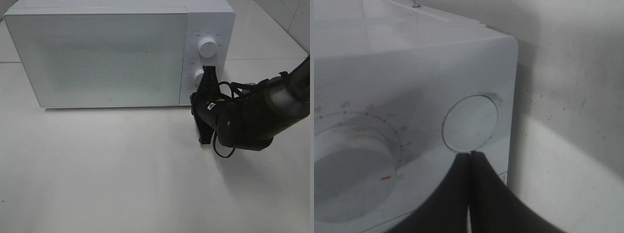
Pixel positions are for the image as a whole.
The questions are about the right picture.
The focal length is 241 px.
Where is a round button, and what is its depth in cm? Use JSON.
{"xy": [471, 123], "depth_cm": 13.3}
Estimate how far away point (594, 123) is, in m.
0.12
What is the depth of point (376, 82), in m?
0.10
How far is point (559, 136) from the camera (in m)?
0.14
